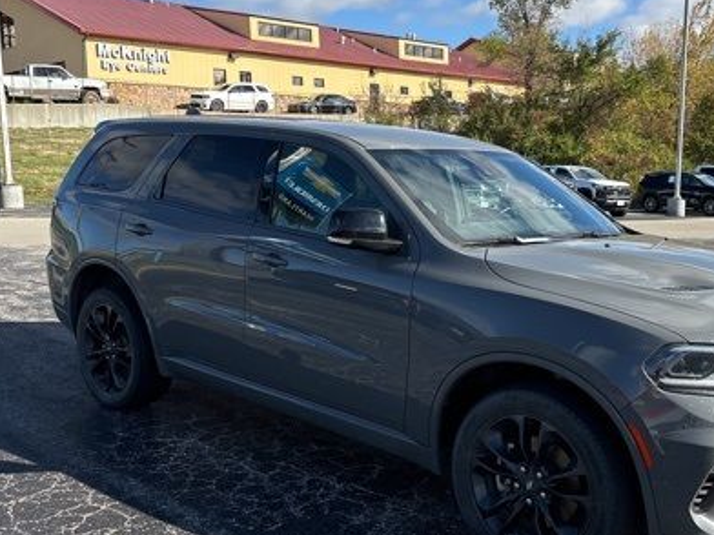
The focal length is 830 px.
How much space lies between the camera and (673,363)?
2.72 metres

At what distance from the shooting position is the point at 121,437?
15.4 feet

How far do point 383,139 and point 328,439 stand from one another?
1.70 m

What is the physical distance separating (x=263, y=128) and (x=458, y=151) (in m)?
1.02

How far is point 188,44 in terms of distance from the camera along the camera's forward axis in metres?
44.5

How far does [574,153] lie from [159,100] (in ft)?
69.5

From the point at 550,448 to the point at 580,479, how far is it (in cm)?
15

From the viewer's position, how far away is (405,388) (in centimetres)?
341

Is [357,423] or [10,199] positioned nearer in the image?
[357,423]

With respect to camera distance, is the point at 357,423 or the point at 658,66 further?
the point at 658,66

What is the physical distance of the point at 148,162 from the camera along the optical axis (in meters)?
4.95

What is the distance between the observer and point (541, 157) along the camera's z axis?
120ft

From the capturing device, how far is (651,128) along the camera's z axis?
4110 cm

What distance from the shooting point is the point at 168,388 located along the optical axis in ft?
17.6

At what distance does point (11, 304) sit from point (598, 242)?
6543 millimetres

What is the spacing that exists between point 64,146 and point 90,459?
87.1 ft

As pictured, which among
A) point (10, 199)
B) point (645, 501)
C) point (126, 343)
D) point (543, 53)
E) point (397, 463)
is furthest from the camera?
point (543, 53)

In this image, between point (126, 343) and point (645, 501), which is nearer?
point (645, 501)

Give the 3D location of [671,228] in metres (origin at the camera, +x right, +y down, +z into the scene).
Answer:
(8.19, -1.02, 21.20)

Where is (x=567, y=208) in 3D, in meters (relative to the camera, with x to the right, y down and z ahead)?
(1.09, -0.31, 4.24)

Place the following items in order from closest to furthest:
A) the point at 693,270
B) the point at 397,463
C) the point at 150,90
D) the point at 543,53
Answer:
the point at 693,270
the point at 397,463
the point at 543,53
the point at 150,90

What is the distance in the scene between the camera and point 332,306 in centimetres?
367

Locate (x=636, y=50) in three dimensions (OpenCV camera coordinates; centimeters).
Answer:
(1720, -1338, 5034)
